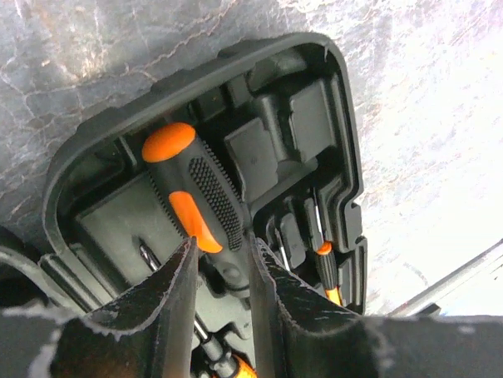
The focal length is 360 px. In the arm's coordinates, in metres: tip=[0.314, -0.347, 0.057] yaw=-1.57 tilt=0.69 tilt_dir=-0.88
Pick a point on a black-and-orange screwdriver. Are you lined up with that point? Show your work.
Black-and-orange screwdriver: at (191, 181)
Spot straight below the gripper: (211, 235)
Offset right in the image ≈ -0.006 m
Offset up in the image ≈ 0.025 m
Image right, in the arm's axes = (cos(yaw), sin(yaw)) = (cos(-1.57), sin(-1.57)) = (0.001, -1.000)
Image up, in the arm's axes = (-sin(yaw), cos(yaw)) = (1.000, 0.001)
Move = offset right * image right + offset up * image up = -0.006 * (0.001, -1.000) + 0.025 * (1.000, 0.001) = (0.025, 0.006) m
Target = tip + move = (0.314, -0.347) + (0.025, 0.006) = (0.339, -0.341) m
Distance to move = sqrt(0.025^2 + 0.006^2) = 0.026 m
Lined up (within 0.02 m)? 0.026 >= 0.02, so no
